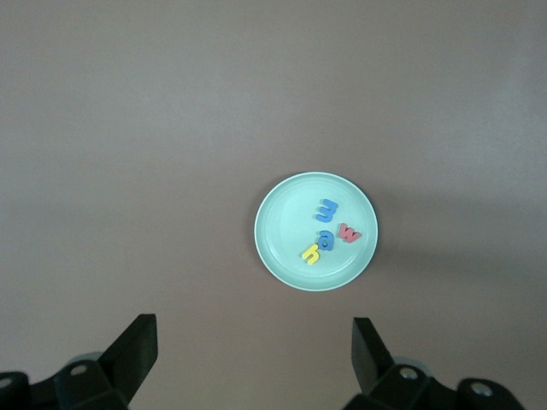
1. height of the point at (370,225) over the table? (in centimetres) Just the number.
2.0
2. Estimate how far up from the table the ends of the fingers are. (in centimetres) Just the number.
40.3
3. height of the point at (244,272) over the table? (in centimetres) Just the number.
0.0
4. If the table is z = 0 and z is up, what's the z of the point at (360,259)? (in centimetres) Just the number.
1.7
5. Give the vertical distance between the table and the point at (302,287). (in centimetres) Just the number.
2.4
